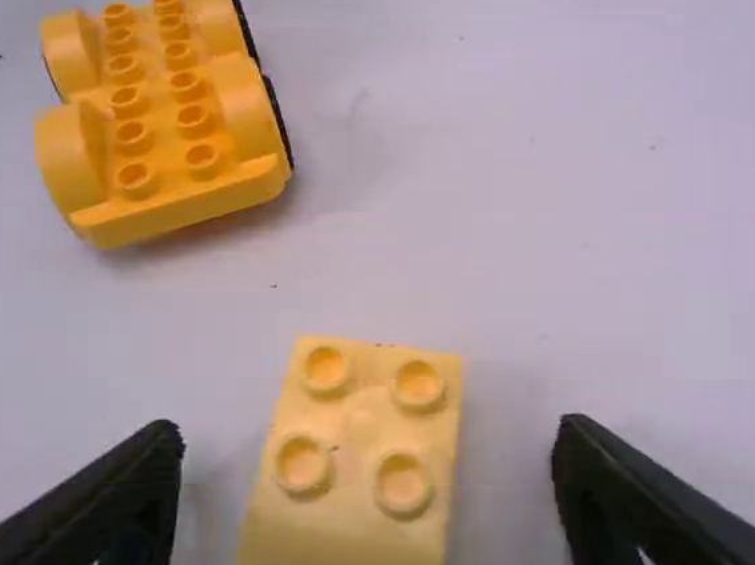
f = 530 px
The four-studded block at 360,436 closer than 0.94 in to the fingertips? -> yes
